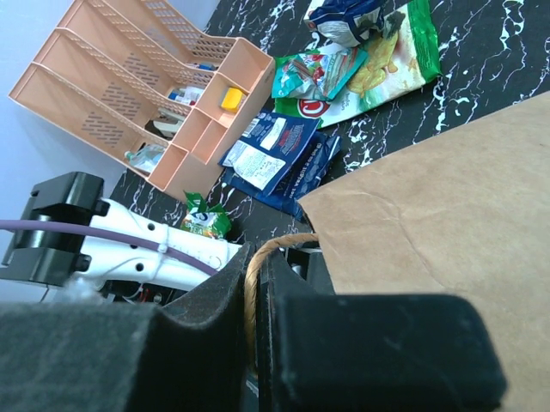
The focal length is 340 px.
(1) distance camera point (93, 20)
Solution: Approx. 67.2 cm
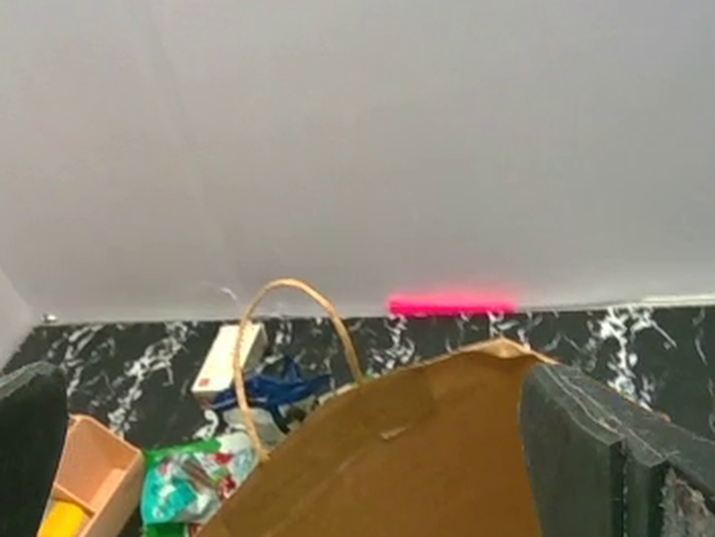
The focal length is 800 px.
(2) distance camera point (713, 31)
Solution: Approx. 73.8 cm
